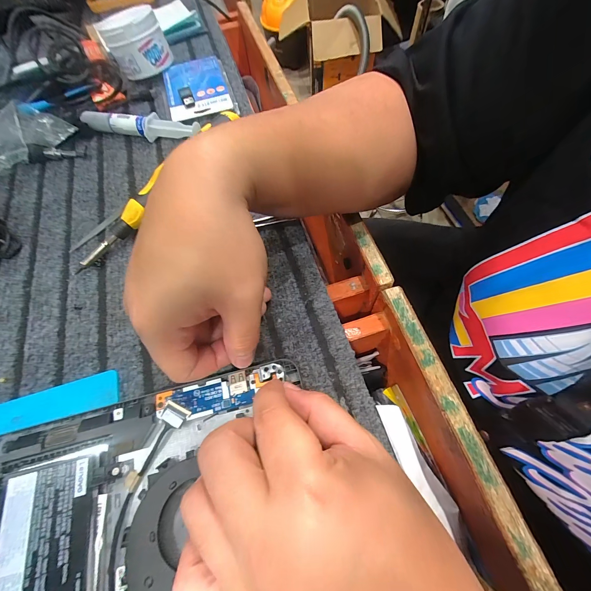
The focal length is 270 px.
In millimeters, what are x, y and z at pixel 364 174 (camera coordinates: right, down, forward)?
(54, -95, 216)

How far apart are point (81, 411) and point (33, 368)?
0.221 ft

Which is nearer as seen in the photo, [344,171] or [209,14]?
[344,171]

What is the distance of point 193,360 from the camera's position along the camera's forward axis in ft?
0.58

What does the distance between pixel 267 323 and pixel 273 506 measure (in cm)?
13.8

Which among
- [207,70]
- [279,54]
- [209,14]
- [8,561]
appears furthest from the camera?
[279,54]

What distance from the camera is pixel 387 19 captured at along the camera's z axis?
1340 mm

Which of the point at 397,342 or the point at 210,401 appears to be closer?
the point at 210,401

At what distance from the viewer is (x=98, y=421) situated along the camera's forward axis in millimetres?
198

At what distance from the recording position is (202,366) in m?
0.19

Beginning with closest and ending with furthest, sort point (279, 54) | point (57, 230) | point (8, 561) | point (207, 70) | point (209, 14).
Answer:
point (8, 561)
point (57, 230)
point (207, 70)
point (209, 14)
point (279, 54)

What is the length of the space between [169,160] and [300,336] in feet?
0.49

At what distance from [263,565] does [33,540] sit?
170mm

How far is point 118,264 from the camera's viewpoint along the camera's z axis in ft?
0.87

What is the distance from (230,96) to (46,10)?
37.7 cm

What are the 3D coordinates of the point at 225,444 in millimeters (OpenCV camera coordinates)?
(-33, 71, 131)

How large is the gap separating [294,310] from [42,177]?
0.35m

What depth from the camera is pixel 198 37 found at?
434mm

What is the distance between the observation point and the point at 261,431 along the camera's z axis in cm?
13.8

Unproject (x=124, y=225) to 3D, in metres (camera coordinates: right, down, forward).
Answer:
(-0.164, -0.067, 0.263)

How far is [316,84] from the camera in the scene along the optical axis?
4.949ft

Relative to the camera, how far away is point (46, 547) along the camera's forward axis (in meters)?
0.17

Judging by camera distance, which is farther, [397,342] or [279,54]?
[279,54]
